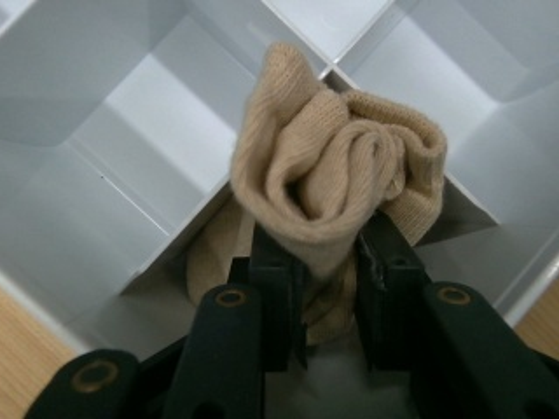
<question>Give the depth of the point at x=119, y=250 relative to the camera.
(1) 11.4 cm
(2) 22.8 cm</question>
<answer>1</answer>
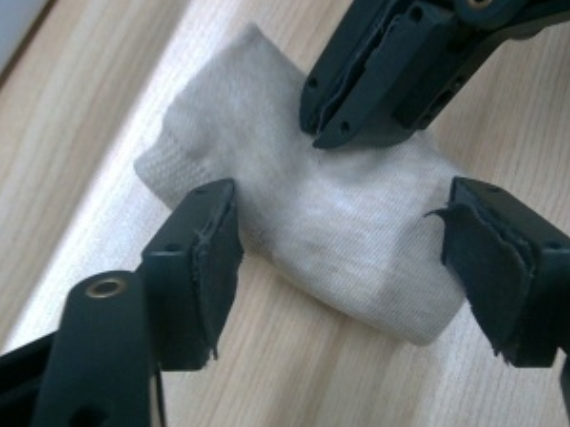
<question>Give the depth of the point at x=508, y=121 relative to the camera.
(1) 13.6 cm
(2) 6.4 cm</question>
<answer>1</answer>
